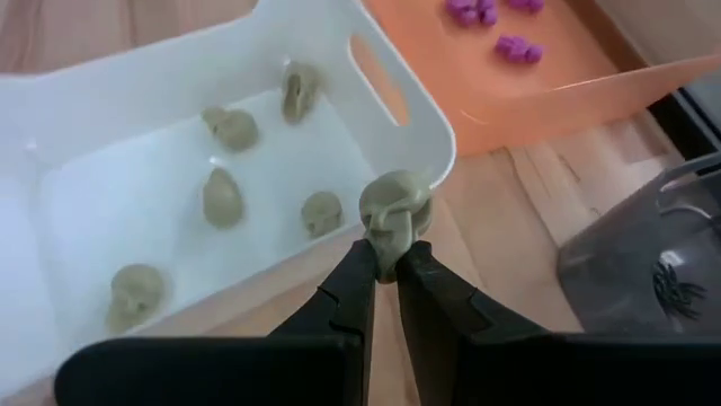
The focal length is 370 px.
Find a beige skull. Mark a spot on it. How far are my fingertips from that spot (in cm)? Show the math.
Where the fingertips would meet: pixel (394, 263), depth ~ 10.9 cm
Beige skull: pixel (394, 211), depth ~ 10.8 cm
Ahead = object depth - fingertip depth = 10.8 - 10.9 = -0.1 cm
Right of the fingertips ~ 0.0 cm
Down from the fingertips ~ -1.5 cm
Total distance = sqrt(ahead**2 + right**2 + down**2) = sqrt((-0.1)**2 + 0.0**2 + (-1.5)**2) = 1.5 cm
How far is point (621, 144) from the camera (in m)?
0.26
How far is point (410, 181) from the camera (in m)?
0.11
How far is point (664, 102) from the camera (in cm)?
26.0
